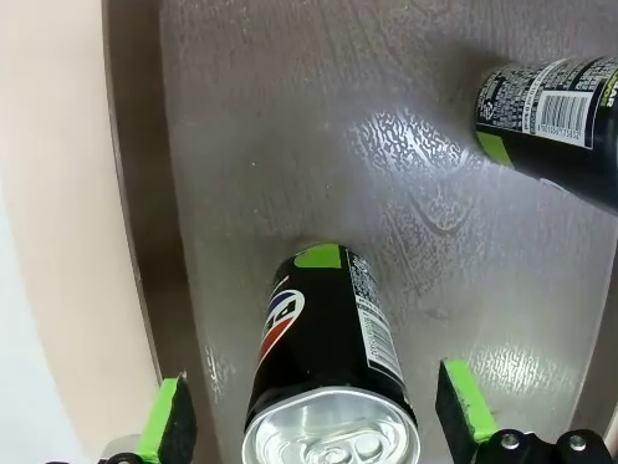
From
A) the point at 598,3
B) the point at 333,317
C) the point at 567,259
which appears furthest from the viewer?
the point at 567,259

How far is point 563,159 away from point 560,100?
19 mm

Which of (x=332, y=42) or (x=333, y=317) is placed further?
(x=332, y=42)

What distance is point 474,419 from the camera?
0.327 feet

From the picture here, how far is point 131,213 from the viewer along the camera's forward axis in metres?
0.195

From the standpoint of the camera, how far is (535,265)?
228mm

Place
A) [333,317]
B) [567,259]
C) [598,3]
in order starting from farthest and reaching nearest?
[567,259] → [598,3] → [333,317]

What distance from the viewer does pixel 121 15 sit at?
17.1 centimetres

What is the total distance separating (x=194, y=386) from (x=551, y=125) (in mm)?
222

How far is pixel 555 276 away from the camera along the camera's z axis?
0.756 ft

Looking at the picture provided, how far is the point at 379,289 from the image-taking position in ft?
0.760

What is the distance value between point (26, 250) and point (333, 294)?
185 millimetres

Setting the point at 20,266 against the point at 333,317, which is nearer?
the point at 333,317

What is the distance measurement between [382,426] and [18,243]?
0.225 meters

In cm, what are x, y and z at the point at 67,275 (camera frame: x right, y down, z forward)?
(-13.8, 2.3, 23.1)

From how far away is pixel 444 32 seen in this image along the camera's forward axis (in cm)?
19.2

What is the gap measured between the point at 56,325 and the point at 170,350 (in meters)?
0.084

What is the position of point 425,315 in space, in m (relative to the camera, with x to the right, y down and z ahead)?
(0.064, 0.045, 0.237)

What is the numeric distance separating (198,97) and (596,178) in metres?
0.168

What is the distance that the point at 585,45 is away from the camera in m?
0.191

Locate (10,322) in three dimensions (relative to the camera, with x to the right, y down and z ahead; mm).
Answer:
(-193, 56, 242)

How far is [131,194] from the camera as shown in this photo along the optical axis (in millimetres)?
193

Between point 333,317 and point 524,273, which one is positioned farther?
point 524,273
